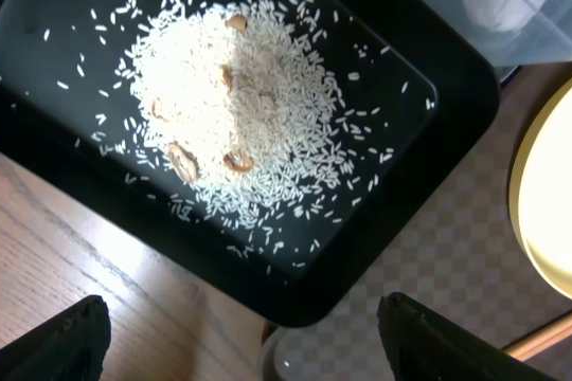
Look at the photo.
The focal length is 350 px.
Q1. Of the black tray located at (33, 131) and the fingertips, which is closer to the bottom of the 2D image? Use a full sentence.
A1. The fingertips are closer to the bottom edge than the black tray located at (33, 131).

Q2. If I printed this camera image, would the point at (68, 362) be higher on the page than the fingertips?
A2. No.

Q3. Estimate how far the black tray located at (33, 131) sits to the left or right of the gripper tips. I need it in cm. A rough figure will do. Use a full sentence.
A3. In the left-right direction, the black tray located at (33, 131) is displaced from the claw by 13 centimetres left.

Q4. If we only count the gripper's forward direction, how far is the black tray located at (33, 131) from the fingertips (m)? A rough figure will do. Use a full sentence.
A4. Measured along the approach axis, the fingertips are short of the black tray located at (33, 131) by 0.13 metres.

